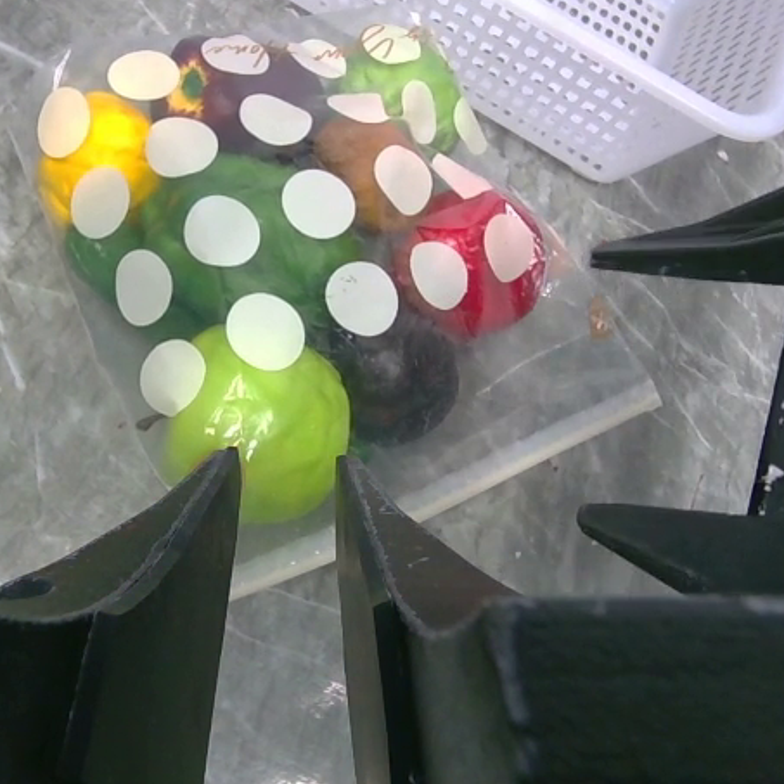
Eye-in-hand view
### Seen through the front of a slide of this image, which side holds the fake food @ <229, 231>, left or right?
left

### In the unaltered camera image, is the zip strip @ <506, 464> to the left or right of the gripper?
right

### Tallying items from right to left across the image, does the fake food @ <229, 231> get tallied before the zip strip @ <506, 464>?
no

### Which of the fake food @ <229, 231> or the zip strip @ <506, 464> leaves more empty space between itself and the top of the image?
the zip strip

